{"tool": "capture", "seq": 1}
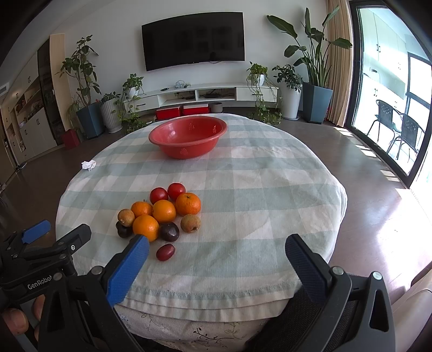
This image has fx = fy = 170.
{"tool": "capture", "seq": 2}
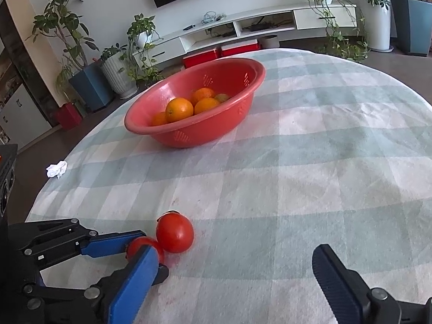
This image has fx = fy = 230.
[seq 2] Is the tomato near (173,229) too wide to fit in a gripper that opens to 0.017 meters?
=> Yes
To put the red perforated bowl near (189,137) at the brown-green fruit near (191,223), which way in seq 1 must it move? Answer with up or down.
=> Down
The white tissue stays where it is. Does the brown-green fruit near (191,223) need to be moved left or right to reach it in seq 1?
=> Left
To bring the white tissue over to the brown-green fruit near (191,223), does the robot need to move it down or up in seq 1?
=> Down
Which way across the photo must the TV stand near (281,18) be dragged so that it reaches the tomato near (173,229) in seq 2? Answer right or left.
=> Left
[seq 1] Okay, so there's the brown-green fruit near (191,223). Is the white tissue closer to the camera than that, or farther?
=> Farther
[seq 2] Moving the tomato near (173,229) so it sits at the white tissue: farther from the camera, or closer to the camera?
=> Farther
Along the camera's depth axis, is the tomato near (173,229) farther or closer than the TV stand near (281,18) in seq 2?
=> Closer
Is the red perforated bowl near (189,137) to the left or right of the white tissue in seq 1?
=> Right
